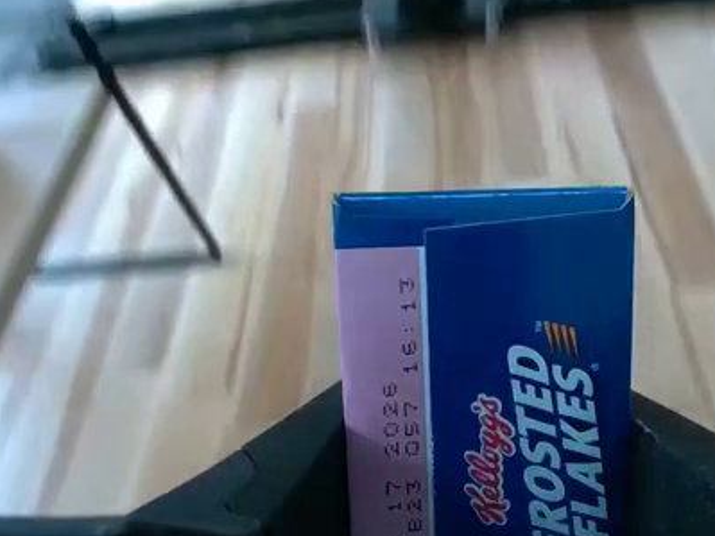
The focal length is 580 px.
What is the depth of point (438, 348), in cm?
8.1
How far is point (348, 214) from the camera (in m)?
0.079
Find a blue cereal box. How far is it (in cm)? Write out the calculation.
Position in the image: (484, 275)
Edges: (344, 405), (629, 405)
Apparent size = 629 - 344 = 285 px
Real size ≈ 4.0 cm
Distance = focal length * real size / apparent size = 580 * 4.0 / 285 = 8.1 cm
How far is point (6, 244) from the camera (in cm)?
22.5
